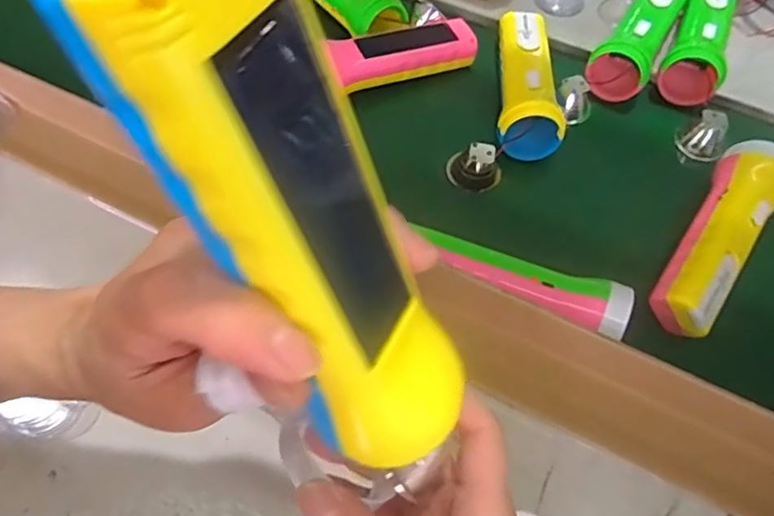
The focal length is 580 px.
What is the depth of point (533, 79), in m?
0.485
